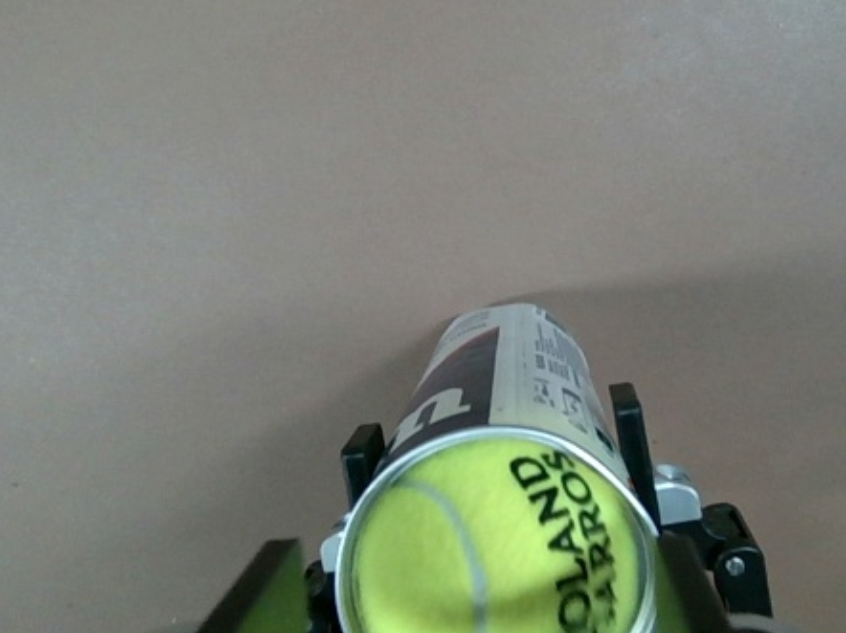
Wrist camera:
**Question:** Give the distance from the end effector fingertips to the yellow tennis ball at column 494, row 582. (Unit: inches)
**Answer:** 0.2 in

